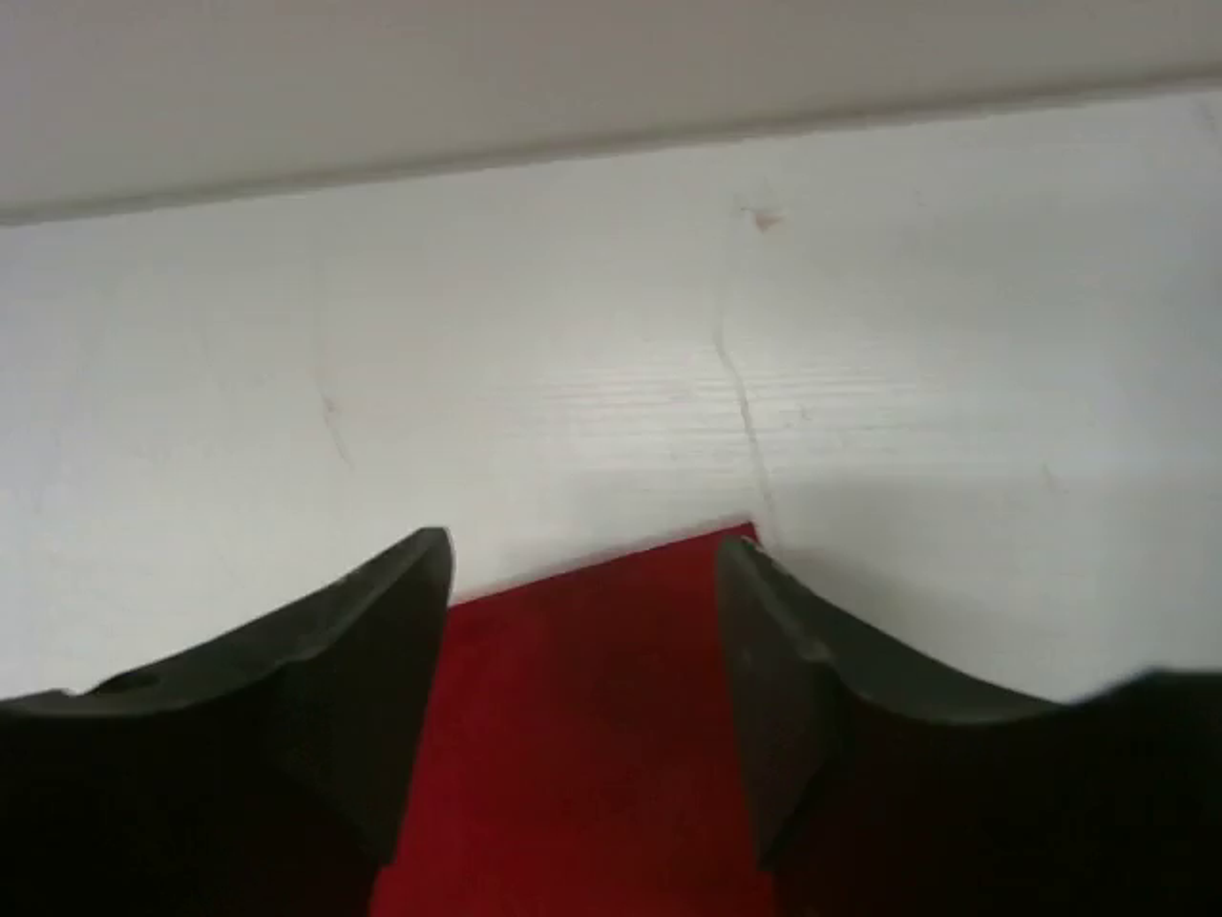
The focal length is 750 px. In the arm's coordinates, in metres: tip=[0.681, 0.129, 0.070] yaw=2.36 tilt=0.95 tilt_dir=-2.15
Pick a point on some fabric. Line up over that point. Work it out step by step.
Fabric: pixel (579, 784)
Where the gripper would land: (633, 541)
Offset right in the picture ≈ -0.014 m
Offset up in the picture ≈ -0.062 m
Picture right, in the arm's axes = (cos(yaw), sin(yaw)) = (cos(2.36), sin(2.36)) = (-0.710, 0.704)
Picture up, in the arm's axes = (-sin(yaw), cos(yaw)) = (-0.704, -0.710)
Move = offset right * picture right + offset up * picture up = -0.014 * (-0.710, 0.704) + (-0.062) * (-0.704, -0.710) = (0.054, 0.034) m
New position = tip + move = (0.681, 0.129) + (0.054, 0.034) = (0.735, 0.163) m
Distance to move = sqrt(0.054^2 + 0.034^2) = 0.064 m
Lined up before the move (within 0.02 m)? 0.064 >= 0.02, so no
